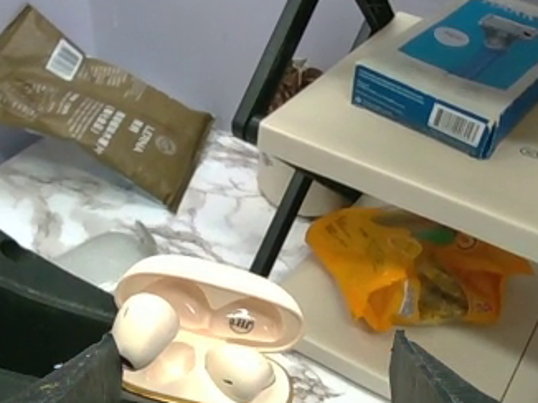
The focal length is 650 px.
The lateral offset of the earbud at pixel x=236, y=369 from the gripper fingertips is 0.005 metres to the left.
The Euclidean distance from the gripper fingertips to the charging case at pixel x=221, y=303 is 0.032 metres.
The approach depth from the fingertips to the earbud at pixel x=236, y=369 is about 0.009 metres.
